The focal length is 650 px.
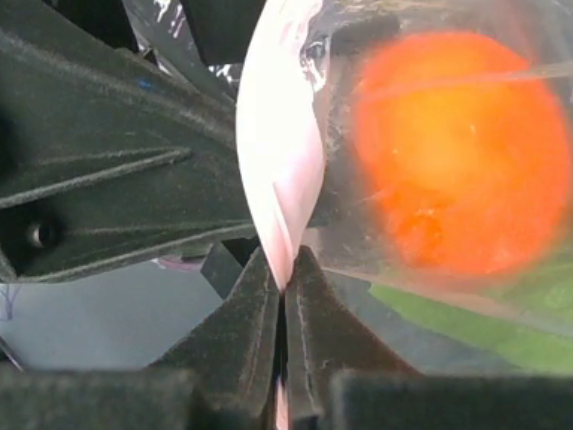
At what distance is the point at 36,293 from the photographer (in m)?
0.828

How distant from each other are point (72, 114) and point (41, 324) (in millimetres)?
749

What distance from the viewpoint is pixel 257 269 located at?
126 millimetres

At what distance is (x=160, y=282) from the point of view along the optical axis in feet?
2.122

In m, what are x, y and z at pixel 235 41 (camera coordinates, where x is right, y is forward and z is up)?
(-0.019, 0.231, 0.063)

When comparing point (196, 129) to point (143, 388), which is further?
point (196, 129)

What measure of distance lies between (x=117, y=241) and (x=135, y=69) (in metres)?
0.045

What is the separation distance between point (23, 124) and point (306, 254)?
7.0 cm

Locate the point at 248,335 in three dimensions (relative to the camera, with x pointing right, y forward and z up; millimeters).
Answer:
(-5, 93, -17)

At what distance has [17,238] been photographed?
0.500ft

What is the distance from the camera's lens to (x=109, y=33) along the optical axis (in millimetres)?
210

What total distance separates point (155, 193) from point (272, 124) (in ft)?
0.120

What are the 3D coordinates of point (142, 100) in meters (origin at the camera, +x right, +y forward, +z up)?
(-0.029, 0.132, 0.024)

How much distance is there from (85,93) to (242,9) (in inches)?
4.04

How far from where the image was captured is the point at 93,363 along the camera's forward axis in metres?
0.743

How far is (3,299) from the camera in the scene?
891mm

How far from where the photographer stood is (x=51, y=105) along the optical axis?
0.454ft

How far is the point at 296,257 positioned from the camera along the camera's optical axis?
129 millimetres

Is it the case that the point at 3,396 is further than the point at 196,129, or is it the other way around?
the point at 196,129

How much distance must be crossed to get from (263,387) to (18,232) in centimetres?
10.0
